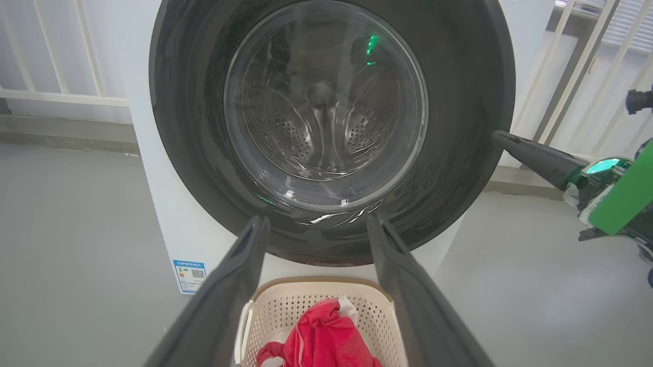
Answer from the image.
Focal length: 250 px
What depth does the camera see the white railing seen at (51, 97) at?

About 1090 millimetres from the camera.

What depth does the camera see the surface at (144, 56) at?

About 335 millimetres from the camera.

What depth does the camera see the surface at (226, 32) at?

About 315 millimetres from the camera.

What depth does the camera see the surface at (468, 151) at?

About 349 millimetres from the camera.

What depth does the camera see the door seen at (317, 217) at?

About 447 millimetres from the camera.

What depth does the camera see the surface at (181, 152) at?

About 373 millimetres from the camera.

